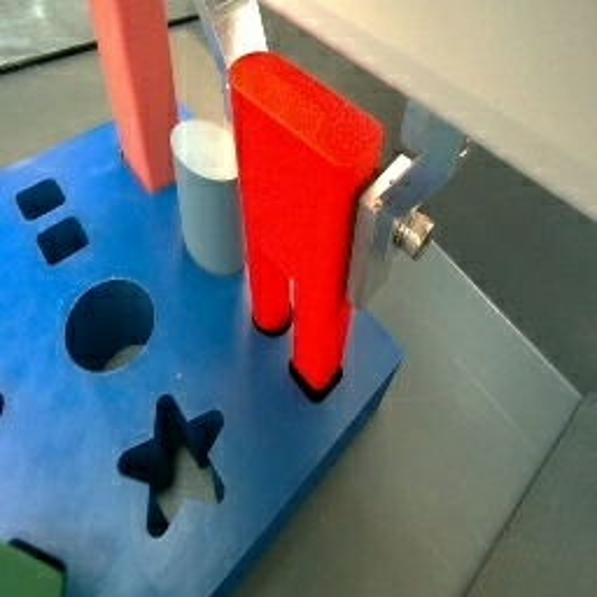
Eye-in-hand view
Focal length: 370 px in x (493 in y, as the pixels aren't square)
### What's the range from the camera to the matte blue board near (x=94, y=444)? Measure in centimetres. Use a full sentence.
Along the camera's viewing axis, the matte blue board near (x=94, y=444) is 15.5cm out.

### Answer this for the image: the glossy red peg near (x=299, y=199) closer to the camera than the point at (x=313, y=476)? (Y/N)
Y

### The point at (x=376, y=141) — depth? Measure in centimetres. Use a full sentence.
Along the camera's viewing axis, the point at (x=376, y=141) is 10.3cm out.

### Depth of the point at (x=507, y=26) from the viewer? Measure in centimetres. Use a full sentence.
The point at (x=507, y=26) is at a depth of 5.9cm.

